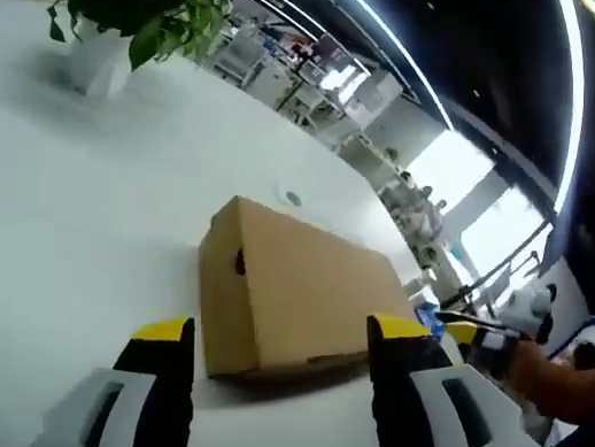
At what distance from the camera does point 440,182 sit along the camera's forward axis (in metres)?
4.65

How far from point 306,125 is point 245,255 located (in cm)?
283.2

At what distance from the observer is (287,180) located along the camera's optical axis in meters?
0.56

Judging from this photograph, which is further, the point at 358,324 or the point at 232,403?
the point at 358,324

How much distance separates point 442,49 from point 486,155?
2688 mm

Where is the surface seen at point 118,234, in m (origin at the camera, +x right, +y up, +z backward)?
(-0.182, -0.014, -0.200)

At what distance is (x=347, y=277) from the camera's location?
0.867 feet

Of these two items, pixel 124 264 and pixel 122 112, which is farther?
pixel 122 112

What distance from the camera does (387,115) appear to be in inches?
235.57

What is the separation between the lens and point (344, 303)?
0.756ft

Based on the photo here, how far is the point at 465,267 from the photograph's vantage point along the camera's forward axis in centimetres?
374.6

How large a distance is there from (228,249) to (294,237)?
69mm

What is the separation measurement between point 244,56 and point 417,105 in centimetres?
511.9

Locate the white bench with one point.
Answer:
(33,225)

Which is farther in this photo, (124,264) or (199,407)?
(124,264)

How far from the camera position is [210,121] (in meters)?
0.50

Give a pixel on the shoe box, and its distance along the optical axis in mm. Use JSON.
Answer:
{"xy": [292, 303], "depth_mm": 185}

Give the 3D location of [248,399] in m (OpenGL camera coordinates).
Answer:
(-0.043, -0.169, -0.184)

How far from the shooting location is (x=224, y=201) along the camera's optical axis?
359mm
